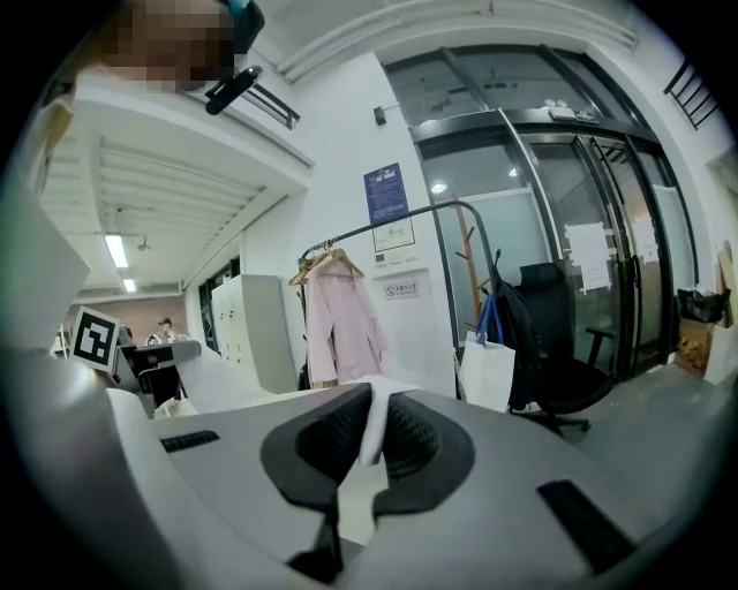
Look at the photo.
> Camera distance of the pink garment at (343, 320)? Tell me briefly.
Around 33.9 in.
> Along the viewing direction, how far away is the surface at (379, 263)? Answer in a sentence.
The depth is 49.3 in.
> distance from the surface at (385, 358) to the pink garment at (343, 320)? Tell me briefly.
About 24.8 in apart.
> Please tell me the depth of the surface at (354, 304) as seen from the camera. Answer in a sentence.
The surface at (354, 304) sits about 39.5 in away.
